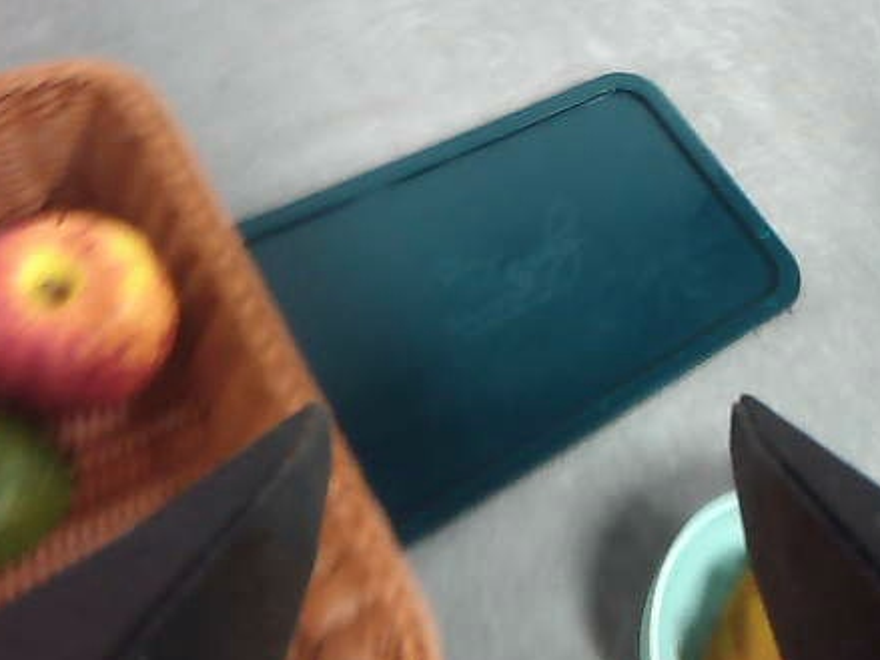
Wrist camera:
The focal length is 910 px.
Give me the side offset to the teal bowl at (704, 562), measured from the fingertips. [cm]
right by 6.9
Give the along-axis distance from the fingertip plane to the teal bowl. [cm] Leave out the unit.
19.8
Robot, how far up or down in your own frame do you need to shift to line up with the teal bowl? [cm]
down by 19.9
